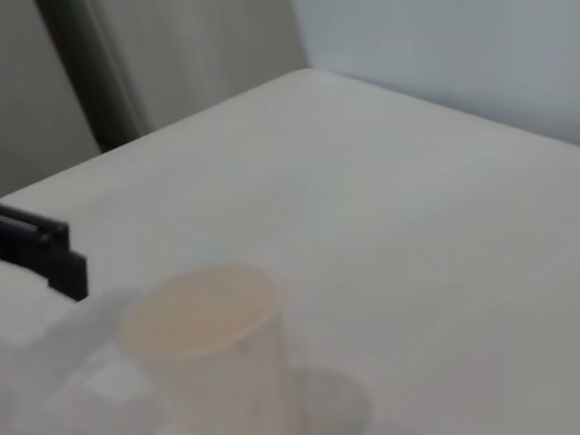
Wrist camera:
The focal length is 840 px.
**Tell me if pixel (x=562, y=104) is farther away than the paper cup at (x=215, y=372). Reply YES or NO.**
YES

